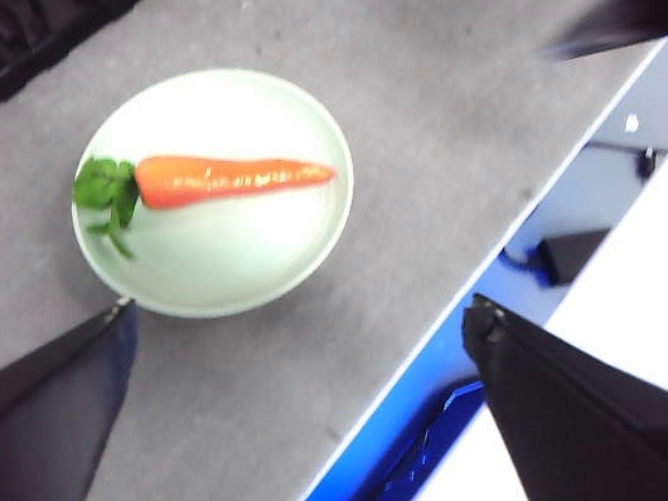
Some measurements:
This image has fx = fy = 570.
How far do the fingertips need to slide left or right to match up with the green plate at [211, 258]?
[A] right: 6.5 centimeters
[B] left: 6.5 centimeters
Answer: B
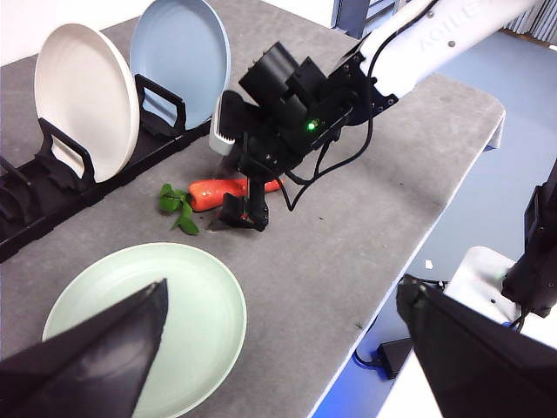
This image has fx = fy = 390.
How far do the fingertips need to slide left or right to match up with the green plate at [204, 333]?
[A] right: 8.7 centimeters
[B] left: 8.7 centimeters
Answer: B
